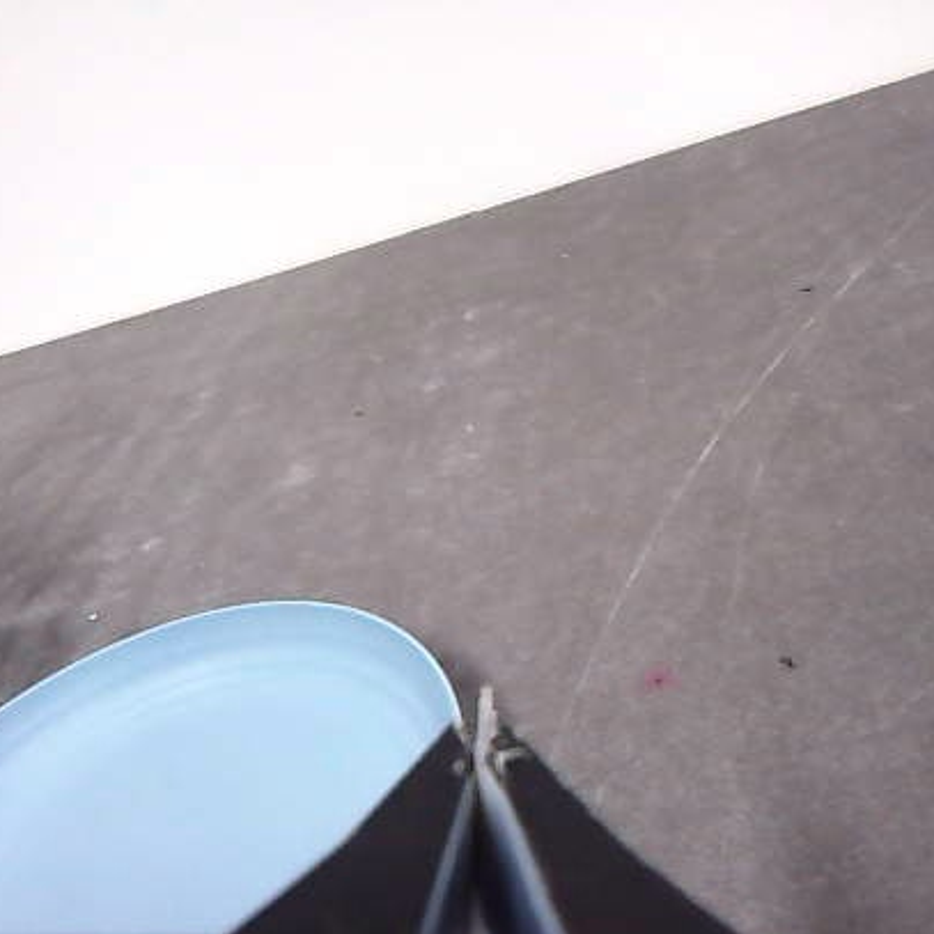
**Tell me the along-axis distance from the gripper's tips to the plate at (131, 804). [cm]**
Approximately 15.4 centimeters.

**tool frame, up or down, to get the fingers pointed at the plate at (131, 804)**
Go down.

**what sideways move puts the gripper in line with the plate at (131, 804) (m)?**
Roughly 0.106 meters left for the plate at (131, 804).

